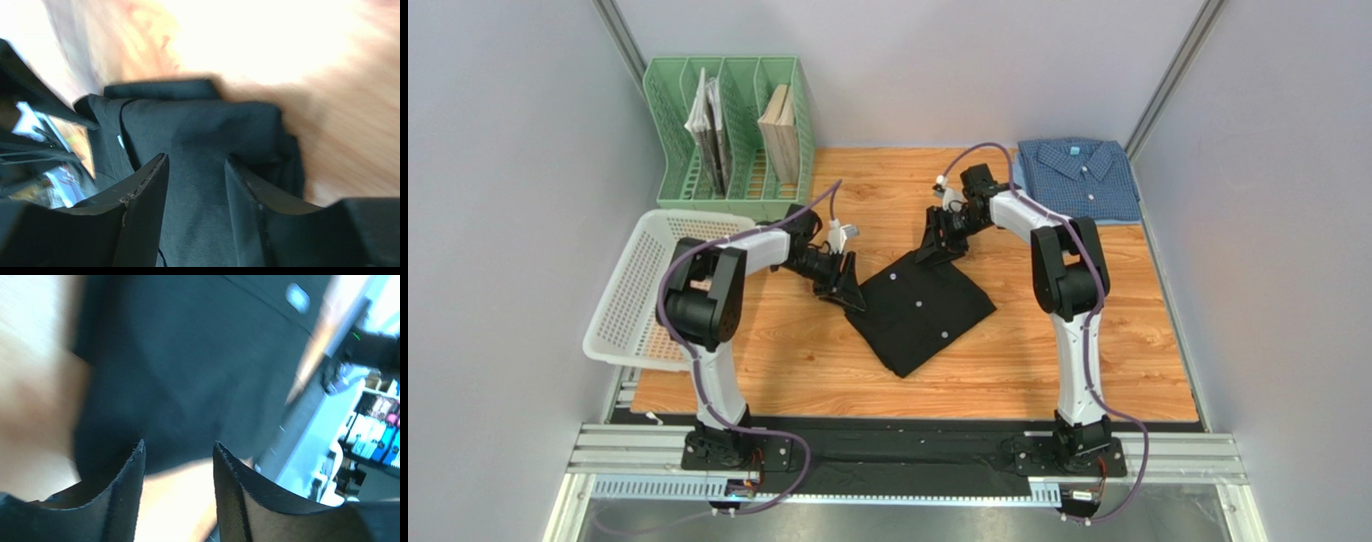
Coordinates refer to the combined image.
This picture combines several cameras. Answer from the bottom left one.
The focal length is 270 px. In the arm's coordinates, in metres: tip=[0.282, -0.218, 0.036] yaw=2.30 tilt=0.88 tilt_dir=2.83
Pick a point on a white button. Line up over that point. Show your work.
White button: at (298, 295)
Where the gripper would land: (150, 432)
Error right in the picture: about 0.173 m
Error up in the picture: about 0.072 m
Picture right, in the arm's axes = (cos(yaw), sin(yaw)) = (cos(2.30), sin(2.30)) = (-0.666, 0.746)
Picture up, in the arm's axes = (-sin(yaw), cos(yaw)) = (-0.746, -0.666)
Move = error right * picture right + error up * picture up = 0.173 * (-0.666, 0.746) + 0.072 * (-0.746, -0.666) = (-0.169, 0.081) m
New position = tip + move = (0.282, -0.218) + (-0.169, 0.081) = (0.113, -0.137) m
Length of the move = sqrt((-0.169)^2 + 0.081^2) = 0.187 m
Lined up before moving (within 0.02 m)? 0.187 >= 0.02, so no
